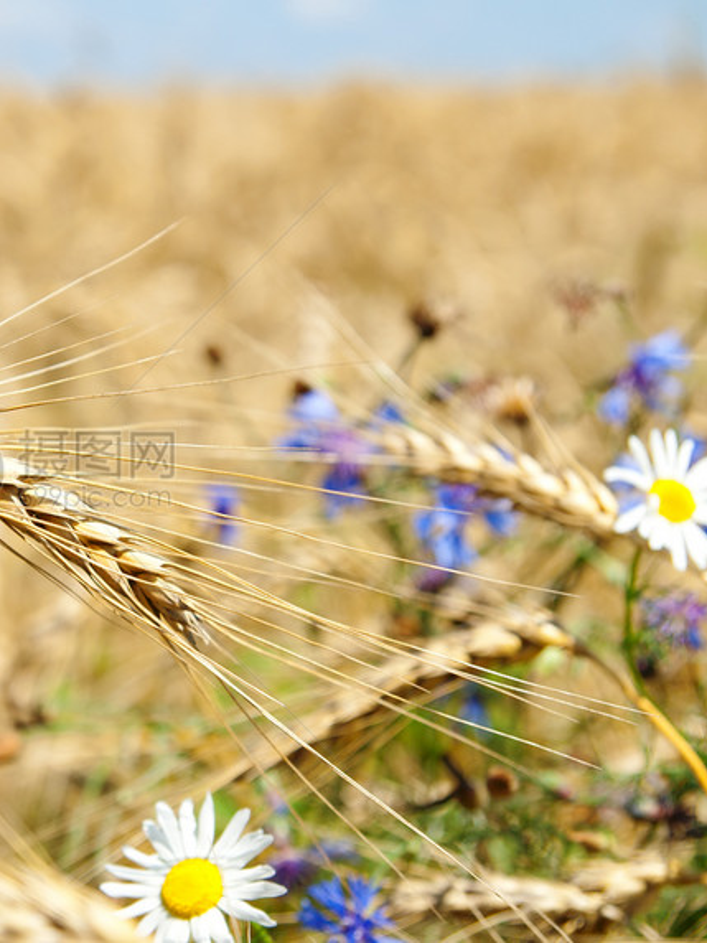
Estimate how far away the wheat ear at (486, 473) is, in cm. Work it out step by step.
Edges: (372, 439), (617, 510)
Actual size ~ 5.5 cm
Size in the image = sqrt((617 - 372)**2 + (510 - 439)**2) = 255 px
Focal length ~ 2370 px
Depth = focal length * actual size / size in the image = 2370 * 5.5 / 255 = 51.1 cm
